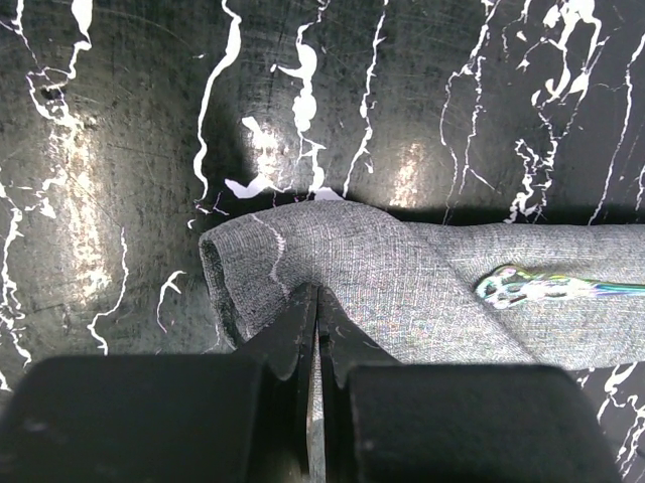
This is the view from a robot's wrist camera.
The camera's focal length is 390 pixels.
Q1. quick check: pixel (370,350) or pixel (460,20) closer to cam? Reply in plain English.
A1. It looks like pixel (370,350) is nearer.

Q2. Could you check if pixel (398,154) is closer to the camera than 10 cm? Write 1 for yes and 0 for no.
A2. 0

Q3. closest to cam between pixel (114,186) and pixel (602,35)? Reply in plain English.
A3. Pixel (114,186) sits closer.

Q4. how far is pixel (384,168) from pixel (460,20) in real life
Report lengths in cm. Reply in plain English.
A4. Estimated: 6.1 cm.

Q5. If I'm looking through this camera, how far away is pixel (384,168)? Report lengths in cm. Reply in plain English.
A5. The camera is 16.0 cm from pixel (384,168).

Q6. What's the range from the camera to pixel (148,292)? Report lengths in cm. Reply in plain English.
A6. Somewhere near 14.9 cm.

